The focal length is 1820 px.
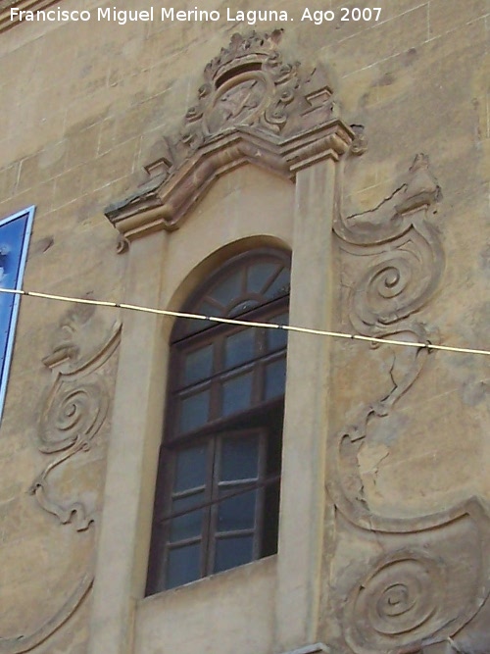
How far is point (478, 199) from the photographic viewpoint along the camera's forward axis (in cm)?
1212

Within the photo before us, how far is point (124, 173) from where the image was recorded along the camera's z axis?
14758mm

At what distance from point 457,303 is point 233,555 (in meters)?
2.23

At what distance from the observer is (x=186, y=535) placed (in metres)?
12.4

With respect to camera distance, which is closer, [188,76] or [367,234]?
[367,234]

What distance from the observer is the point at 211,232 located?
13641mm

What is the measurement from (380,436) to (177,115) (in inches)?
163

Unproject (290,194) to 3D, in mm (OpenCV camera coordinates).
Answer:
(333, -968, 13305)

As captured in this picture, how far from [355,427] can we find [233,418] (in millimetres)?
1221

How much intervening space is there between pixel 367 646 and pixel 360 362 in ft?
6.89

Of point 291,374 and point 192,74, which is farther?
point 192,74

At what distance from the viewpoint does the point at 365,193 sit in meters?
12.9

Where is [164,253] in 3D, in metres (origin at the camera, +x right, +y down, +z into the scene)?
(-0.61, -0.56, 13.80)

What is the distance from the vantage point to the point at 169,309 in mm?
13492

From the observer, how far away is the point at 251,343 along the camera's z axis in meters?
13.1

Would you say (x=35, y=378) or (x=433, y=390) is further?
(x=35, y=378)

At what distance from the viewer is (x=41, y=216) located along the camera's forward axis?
15.2m

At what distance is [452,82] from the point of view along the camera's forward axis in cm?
1293

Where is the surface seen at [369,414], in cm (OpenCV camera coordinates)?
(81, 56, 1176)

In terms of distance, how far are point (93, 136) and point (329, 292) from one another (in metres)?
3.64

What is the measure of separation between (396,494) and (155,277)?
126 inches
